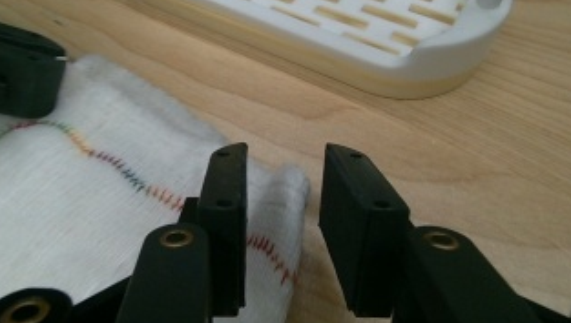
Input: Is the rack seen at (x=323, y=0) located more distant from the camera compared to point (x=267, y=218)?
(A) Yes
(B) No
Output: A
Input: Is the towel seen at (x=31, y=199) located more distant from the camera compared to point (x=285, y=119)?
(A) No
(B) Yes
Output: A
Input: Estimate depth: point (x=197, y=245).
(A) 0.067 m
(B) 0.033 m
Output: A
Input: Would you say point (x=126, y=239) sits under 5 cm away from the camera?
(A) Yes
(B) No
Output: B
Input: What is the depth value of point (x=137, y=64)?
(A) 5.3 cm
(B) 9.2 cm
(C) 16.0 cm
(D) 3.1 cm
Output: C
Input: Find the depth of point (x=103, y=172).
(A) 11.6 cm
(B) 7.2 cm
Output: A
